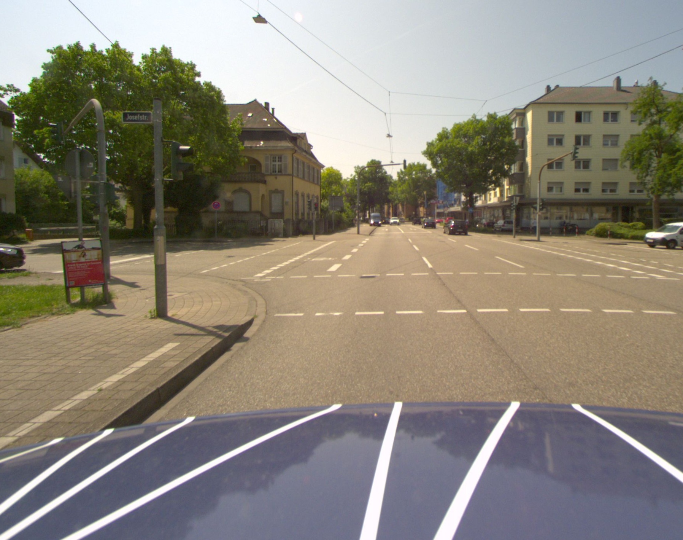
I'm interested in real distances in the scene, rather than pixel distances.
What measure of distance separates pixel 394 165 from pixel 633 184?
98.9 feet

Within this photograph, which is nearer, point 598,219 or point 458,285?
point 458,285

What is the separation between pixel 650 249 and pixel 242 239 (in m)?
28.6

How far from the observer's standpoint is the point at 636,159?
31.7 meters

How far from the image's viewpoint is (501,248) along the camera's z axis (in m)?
18.1

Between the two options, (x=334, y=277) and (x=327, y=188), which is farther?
(x=327, y=188)

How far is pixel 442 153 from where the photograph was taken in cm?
3938

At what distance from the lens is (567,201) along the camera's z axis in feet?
121

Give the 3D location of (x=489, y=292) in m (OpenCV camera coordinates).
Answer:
(3.45, 0.53, 7.70)

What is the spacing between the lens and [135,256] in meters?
19.3

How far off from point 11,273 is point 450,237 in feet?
79.7

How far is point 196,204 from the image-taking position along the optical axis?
29.0 m

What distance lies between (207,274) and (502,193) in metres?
49.9

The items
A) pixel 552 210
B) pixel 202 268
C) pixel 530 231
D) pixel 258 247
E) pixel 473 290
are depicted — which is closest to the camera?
pixel 473 290

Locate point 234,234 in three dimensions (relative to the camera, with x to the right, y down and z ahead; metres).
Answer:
(-8.14, -2.90, 28.87)

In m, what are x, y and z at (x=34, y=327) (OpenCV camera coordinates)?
(-4.68, 0.82, 6.42)

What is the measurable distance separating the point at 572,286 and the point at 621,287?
1302 mm

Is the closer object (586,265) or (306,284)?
(306,284)

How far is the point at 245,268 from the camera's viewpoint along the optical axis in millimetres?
13855

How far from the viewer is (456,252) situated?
52.1 feet

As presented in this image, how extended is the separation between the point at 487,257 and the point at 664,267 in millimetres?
6789

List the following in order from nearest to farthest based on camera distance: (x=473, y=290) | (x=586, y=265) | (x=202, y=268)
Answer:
(x=473, y=290) < (x=586, y=265) < (x=202, y=268)

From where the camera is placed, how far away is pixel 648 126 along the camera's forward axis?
27.7m
